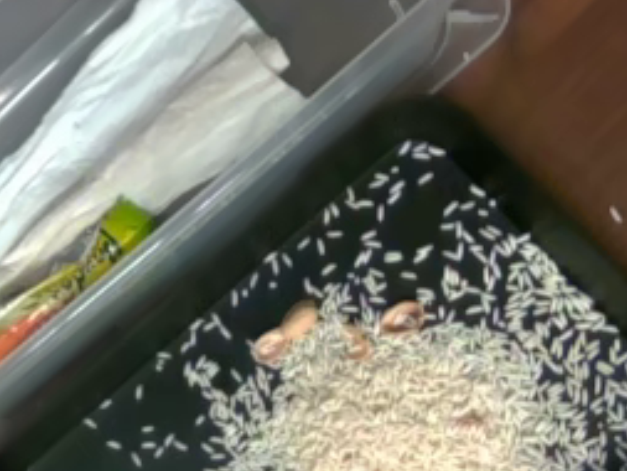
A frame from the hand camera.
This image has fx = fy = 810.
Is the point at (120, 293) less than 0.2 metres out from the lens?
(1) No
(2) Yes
(1) No
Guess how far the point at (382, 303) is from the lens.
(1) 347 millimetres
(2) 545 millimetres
(1) 347 millimetres
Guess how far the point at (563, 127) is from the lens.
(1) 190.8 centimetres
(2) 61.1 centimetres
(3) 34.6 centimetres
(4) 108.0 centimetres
(3) 34.6 centimetres
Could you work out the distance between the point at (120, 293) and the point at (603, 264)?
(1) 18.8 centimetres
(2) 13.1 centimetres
(1) 18.8 centimetres
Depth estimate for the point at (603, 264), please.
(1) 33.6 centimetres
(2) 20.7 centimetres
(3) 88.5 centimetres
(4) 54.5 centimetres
(1) 33.6 centimetres
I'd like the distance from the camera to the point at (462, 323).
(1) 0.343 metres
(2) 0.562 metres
(1) 0.343 metres
